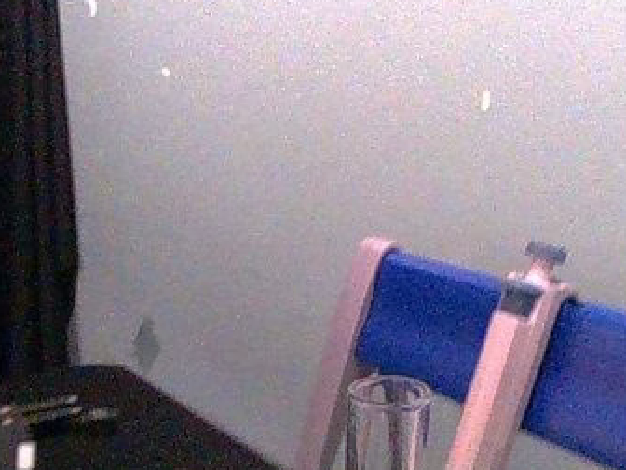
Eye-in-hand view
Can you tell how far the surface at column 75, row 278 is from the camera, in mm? Roughly 1058 millimetres from the viewpoint.
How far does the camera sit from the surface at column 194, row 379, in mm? It's about 830 millimetres away.
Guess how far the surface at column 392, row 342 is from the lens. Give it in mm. That's 415 millimetres.
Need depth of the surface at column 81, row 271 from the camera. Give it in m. Estimated at 1.046 metres.
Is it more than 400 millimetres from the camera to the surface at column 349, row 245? yes
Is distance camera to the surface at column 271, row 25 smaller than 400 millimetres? no
